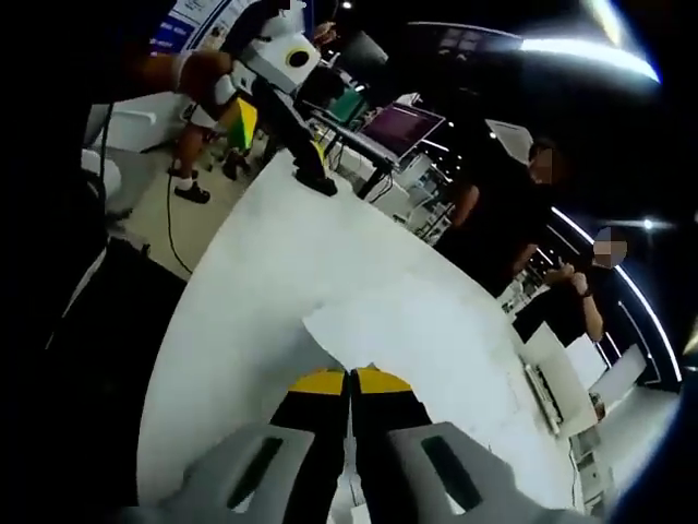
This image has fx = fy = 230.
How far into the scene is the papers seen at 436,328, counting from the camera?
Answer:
Estimated at 33.4 cm.
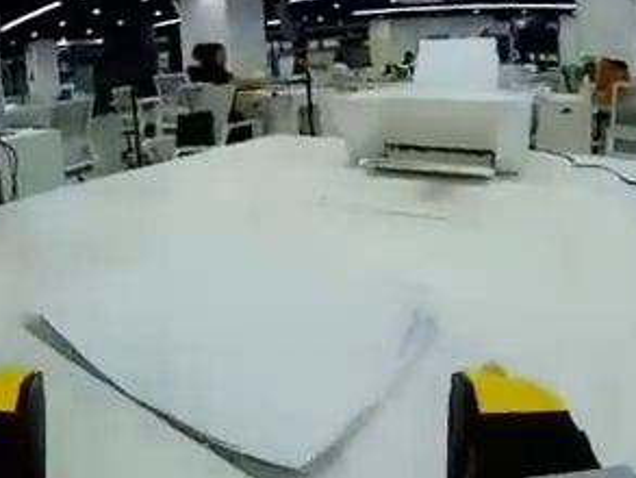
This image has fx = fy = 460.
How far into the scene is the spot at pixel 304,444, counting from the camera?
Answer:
Estimated at 24.5 cm.
